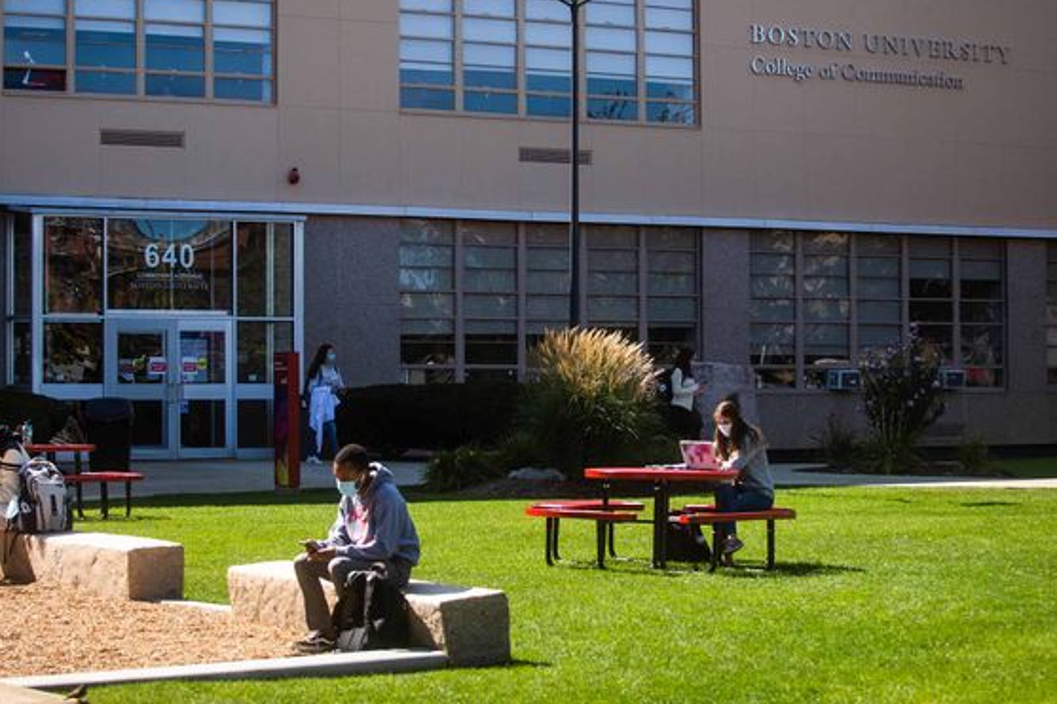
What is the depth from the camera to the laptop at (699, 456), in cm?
1549.2
